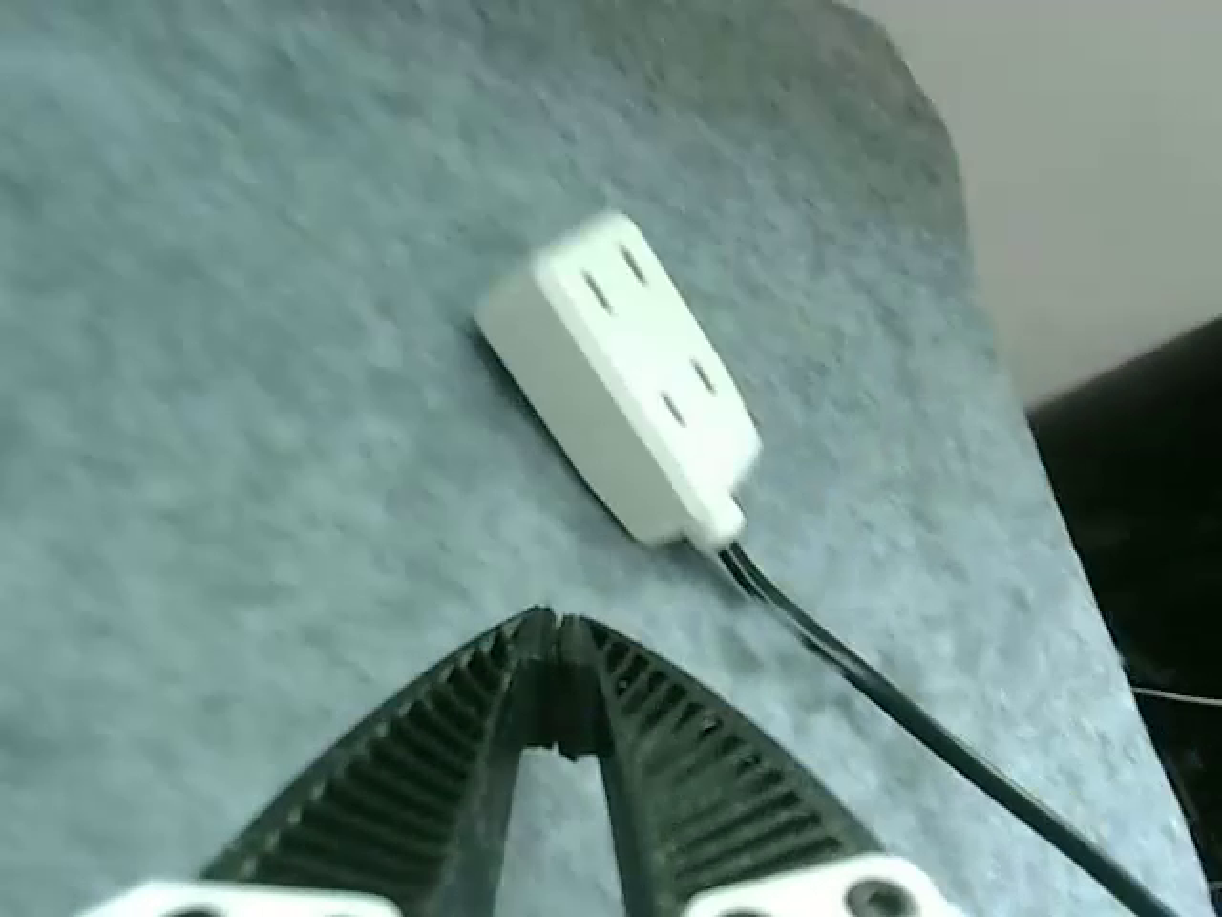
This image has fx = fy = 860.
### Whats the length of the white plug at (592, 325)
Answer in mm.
60 millimeters

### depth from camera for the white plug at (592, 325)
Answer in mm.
142 millimeters

